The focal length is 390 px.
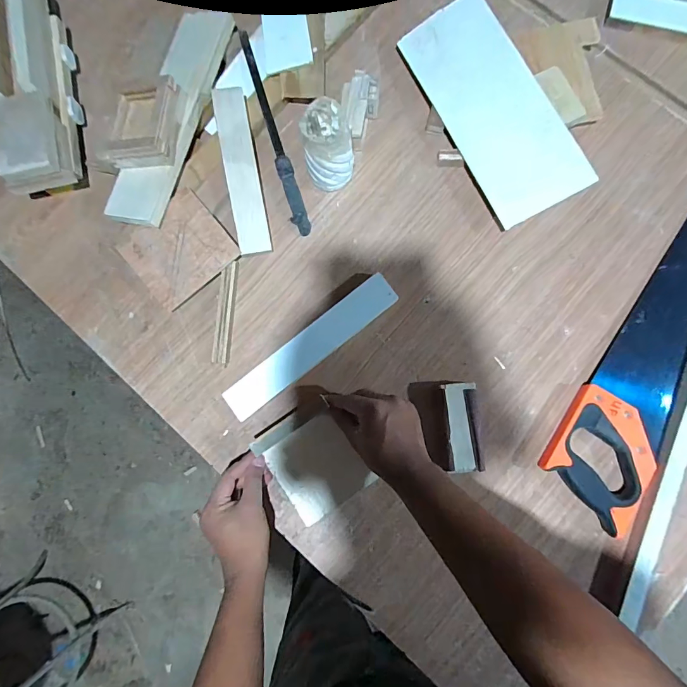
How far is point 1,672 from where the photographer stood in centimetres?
117.8

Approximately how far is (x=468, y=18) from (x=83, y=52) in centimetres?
57.3

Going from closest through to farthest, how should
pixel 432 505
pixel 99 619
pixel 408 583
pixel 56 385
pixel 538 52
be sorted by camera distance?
pixel 432 505
pixel 408 583
pixel 538 52
pixel 99 619
pixel 56 385

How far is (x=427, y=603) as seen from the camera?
48.4cm

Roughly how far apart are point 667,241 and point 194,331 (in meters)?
0.646

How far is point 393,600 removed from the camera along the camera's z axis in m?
0.485

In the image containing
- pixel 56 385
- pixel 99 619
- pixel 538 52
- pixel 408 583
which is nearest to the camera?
pixel 408 583

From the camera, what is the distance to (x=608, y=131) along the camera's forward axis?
1.792 ft

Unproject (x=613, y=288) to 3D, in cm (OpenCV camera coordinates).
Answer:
(35.5, -7.3, 51.6)

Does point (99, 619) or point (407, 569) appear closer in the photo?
point (407, 569)

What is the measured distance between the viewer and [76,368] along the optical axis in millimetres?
1296

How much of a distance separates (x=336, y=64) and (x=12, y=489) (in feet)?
5.099

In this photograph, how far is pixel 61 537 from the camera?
4.130 ft

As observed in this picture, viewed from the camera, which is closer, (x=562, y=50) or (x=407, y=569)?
(x=407, y=569)

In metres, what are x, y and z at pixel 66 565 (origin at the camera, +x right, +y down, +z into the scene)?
(-0.888, 0.710, 1.259)

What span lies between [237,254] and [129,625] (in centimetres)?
131.5

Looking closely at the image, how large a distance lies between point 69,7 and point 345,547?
87.8 cm

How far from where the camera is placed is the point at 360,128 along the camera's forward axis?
0.523 m

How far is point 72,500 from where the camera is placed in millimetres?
1262

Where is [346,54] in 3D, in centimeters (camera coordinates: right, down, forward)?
(0.4, -42.3, 57.6)

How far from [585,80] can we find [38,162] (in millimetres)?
731

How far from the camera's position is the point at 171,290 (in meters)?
0.523
